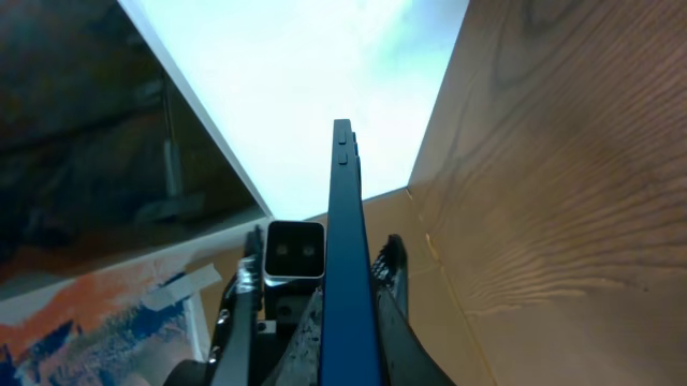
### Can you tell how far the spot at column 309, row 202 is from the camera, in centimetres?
84.2 centimetres

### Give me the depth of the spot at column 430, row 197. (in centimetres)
78.3 centimetres

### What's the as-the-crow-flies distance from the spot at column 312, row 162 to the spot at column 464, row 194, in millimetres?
282 millimetres

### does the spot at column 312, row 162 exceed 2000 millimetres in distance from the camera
no

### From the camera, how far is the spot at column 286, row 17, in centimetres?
36.8 centimetres

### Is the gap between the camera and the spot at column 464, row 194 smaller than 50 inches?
yes

